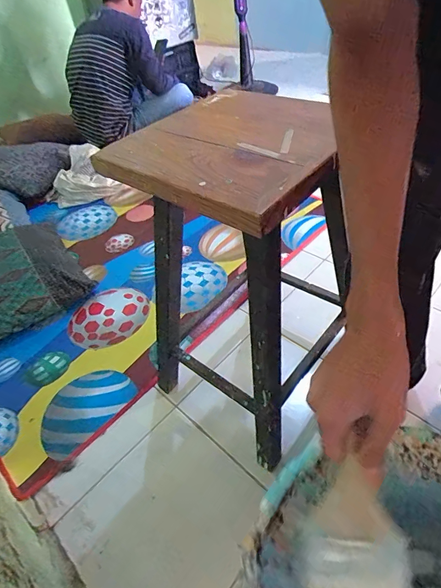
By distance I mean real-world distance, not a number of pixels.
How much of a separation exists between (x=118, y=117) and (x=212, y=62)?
3.714ft

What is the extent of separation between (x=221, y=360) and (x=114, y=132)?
125.0 cm

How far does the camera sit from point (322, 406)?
315 millimetres

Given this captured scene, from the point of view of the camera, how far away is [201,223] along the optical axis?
1.240m

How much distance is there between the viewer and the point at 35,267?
1.106 metres

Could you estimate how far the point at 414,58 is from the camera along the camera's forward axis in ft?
0.963

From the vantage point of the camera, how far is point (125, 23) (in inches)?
67.59

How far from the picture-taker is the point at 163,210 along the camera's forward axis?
1.878ft

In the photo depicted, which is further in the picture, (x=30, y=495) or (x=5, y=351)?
(x=5, y=351)

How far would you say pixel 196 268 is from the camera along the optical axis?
1124 millimetres

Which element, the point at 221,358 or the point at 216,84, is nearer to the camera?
the point at 221,358

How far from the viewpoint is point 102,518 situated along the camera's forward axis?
727 millimetres

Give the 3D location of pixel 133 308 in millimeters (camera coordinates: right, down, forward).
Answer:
(-240, 36, 1051)

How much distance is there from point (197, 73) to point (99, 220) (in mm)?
1470

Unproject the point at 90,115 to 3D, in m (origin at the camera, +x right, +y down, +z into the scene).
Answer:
(-0.566, -0.781, 1.601)

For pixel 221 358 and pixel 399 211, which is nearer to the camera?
pixel 399 211

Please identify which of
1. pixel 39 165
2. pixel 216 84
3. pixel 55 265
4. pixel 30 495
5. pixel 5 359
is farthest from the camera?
pixel 216 84

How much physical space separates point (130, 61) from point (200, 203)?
1721 mm

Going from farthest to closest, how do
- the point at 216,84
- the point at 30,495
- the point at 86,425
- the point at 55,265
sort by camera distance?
1. the point at 216,84
2. the point at 55,265
3. the point at 86,425
4. the point at 30,495

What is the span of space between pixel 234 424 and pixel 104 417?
290mm

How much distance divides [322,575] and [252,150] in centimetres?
42.8

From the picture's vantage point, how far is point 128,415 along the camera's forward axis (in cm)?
85.1

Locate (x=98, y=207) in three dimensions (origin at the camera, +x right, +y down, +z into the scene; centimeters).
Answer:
(-48.2, -34.5, 147.8)
